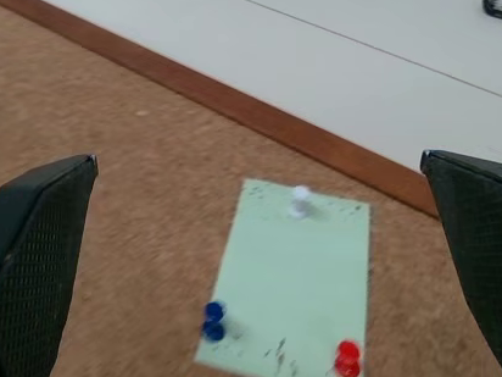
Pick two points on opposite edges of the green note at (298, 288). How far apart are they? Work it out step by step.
Actual size ~ 5.0 cm
Endpoints: (219, 267), (368, 307)
Size in pixels = sqrt((368 - 219)**2 + (307 - 267)**2) = 154 px
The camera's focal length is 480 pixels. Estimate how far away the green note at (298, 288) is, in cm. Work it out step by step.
Distance from the camera = focal length * actual size / size in pixels = 480 * 5.0 / 154 = 15.6 cm
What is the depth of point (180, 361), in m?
0.143
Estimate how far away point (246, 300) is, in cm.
15.7
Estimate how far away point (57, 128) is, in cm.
21.4
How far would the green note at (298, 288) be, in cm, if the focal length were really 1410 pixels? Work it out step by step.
Distance from the camera = focal length * actual size / size in pixels = 1410 * 5.0 / 154 = 45.8 cm
